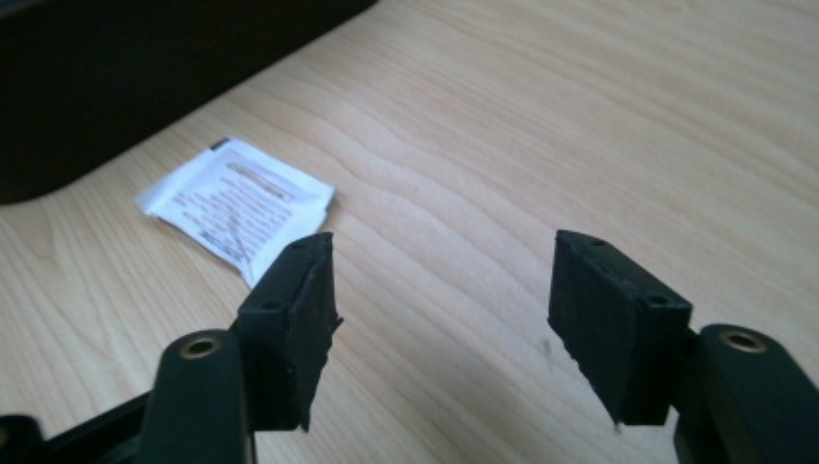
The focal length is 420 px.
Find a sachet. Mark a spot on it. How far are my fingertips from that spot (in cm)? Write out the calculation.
Where the fingertips would meet: at (442, 256), depth ≈ 11.2 cm
Sachet: at (238, 205), depth ≈ 16.6 cm
Forward = object depth − fingertip depth = 16.6 − 11.2 = 5.4 cm
Right of the fingertips ≈ -7.6 cm
Down from the fingertips ≈ -1.7 cm
Total distance = √(forward² + right² + down²) = √(5.4² + (-7.6)² + (-1.7)²) = 9.5 cm
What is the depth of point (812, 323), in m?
0.133
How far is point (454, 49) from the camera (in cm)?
21.4
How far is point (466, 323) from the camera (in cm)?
13.9
